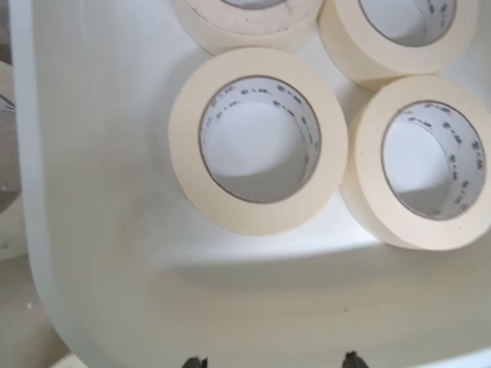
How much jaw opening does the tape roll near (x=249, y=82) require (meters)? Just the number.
0.115
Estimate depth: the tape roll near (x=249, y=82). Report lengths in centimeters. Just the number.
21.4
